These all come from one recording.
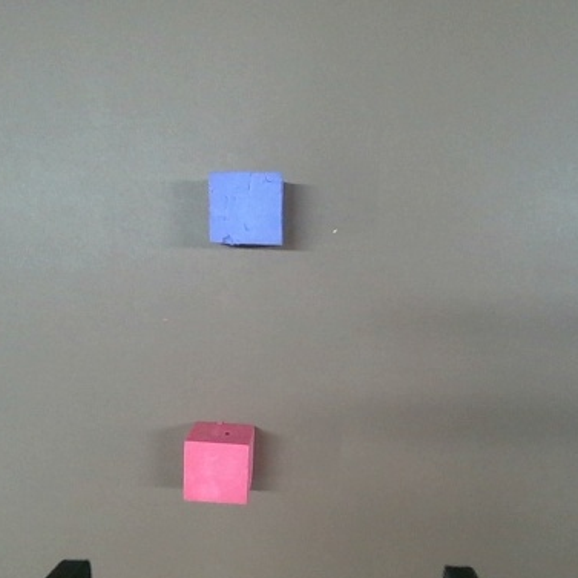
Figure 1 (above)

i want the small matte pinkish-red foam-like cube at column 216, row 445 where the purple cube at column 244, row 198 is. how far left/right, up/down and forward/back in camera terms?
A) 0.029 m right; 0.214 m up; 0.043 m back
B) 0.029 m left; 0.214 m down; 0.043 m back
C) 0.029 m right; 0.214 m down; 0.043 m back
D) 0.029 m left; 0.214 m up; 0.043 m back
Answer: A
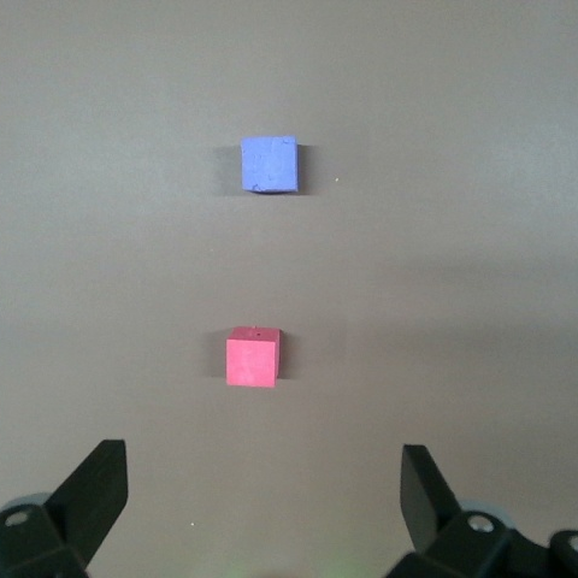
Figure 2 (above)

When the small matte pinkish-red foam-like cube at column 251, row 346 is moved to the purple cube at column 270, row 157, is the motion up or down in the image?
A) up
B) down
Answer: A
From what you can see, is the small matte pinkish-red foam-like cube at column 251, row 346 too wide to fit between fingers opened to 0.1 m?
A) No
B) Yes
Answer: A
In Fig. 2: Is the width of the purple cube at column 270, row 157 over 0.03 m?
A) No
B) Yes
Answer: B
